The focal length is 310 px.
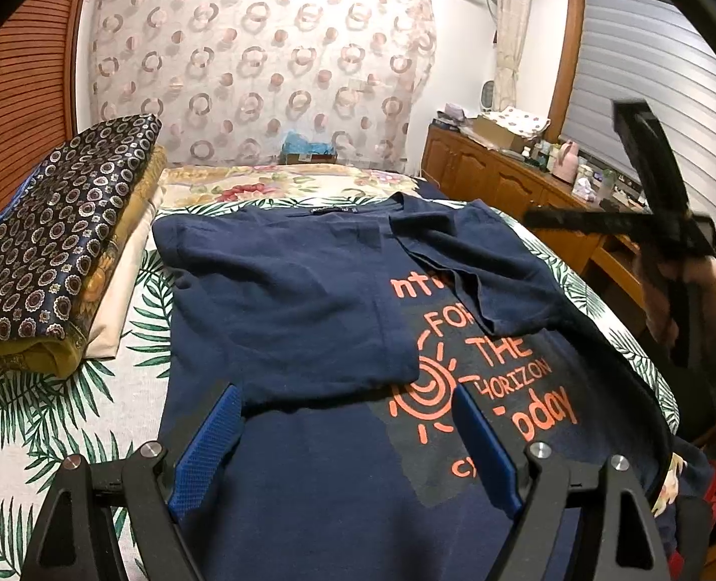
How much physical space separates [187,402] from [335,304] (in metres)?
0.13

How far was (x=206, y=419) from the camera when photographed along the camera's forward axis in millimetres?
80

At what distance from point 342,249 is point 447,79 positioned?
7.752 ft

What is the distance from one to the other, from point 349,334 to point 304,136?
2072 mm

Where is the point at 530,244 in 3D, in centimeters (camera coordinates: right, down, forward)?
(27.4, -7.7, 43.5)

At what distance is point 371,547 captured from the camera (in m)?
0.11

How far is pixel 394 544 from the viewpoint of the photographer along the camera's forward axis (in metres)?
0.12

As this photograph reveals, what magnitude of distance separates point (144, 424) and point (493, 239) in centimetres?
38.4

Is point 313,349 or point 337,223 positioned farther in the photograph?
point 337,223

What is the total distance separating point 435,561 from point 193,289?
0.795 feet

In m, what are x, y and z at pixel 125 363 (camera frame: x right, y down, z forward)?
(-0.165, 0.050, 0.172)

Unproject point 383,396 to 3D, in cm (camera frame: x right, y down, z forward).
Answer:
(1.7, 6.7, 18.8)

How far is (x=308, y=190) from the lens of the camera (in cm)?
116.2

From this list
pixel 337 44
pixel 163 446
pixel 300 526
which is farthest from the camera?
pixel 337 44

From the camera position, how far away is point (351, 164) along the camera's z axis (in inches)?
84.10

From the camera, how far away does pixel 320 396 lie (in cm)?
17.6

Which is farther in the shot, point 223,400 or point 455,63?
point 455,63

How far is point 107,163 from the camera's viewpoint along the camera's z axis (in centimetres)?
21.2

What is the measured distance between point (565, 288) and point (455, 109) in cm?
205.7

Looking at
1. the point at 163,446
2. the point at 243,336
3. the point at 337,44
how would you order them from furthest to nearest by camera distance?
the point at 337,44
the point at 243,336
the point at 163,446

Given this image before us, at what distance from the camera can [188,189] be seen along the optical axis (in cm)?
103.9

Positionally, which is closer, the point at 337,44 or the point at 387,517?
the point at 387,517

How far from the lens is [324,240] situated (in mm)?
304
